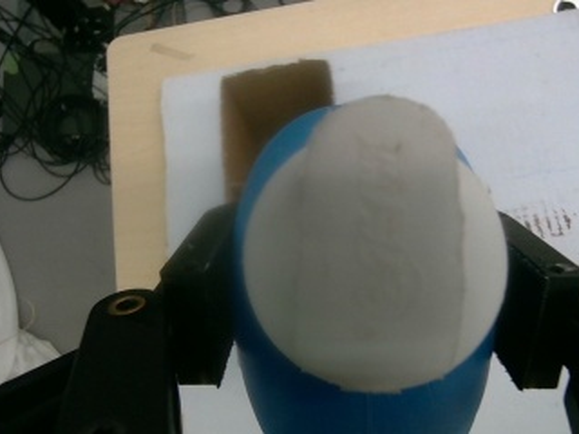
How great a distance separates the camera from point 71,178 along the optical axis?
134.9 centimetres

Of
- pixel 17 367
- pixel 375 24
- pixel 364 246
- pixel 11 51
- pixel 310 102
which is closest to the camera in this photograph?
pixel 364 246

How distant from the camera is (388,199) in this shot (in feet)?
0.21

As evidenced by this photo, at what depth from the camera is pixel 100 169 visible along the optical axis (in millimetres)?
1338

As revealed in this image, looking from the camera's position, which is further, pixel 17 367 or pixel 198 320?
pixel 17 367

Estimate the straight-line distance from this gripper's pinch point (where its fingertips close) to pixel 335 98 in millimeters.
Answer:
427

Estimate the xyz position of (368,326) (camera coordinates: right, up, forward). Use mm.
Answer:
(13, -18, 65)

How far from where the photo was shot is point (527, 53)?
47.5 cm

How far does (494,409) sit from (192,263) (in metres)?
0.47

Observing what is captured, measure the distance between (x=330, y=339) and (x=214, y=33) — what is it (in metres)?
0.58

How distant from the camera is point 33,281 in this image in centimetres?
131.7

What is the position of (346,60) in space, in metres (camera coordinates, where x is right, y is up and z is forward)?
(0.075, 0.205, 0.510)

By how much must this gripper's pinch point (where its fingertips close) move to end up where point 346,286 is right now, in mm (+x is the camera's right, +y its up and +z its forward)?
(-7, -4, -47)

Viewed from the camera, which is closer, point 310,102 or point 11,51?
point 310,102

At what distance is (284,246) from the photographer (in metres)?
0.07

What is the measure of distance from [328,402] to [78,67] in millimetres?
1491

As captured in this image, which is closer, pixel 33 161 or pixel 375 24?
pixel 375 24

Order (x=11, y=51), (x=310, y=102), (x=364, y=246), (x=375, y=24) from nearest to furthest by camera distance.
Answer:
(x=364, y=246) < (x=310, y=102) < (x=375, y=24) < (x=11, y=51)

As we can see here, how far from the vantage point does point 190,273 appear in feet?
0.25

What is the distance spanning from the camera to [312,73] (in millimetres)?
353

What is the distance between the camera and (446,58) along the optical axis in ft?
1.61

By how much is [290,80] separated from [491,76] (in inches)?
11.12

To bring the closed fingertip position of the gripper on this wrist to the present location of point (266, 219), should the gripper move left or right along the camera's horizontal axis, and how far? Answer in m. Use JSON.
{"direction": "left", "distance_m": 0.021}

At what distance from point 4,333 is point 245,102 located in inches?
50.21

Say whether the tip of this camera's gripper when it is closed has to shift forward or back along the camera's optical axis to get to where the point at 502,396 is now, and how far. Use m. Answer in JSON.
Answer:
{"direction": "forward", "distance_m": 0.306}

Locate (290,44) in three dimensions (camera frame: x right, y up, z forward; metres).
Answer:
(0.002, 0.238, 0.540)

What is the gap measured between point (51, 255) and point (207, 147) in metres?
1.06
